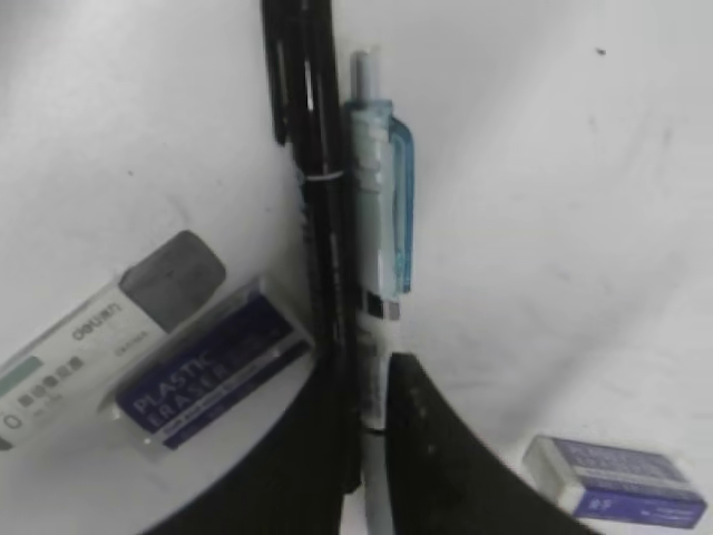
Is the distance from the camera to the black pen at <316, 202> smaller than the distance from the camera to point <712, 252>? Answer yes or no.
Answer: Yes.
